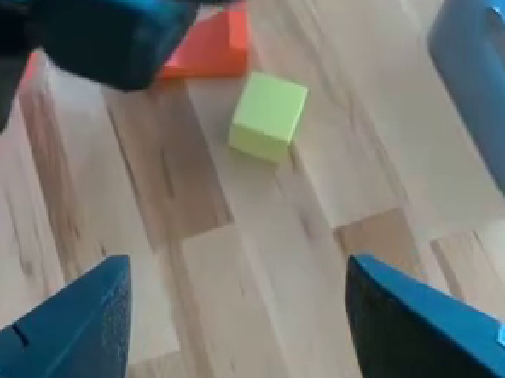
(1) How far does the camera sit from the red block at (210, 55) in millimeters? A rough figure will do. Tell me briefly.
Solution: About 291 mm.
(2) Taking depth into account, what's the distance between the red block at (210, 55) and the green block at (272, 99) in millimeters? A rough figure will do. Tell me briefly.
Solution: Looks like 45 mm.
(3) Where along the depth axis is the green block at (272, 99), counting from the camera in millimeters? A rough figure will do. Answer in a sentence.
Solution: It's about 269 mm away.
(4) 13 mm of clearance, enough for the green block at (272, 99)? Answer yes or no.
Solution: no
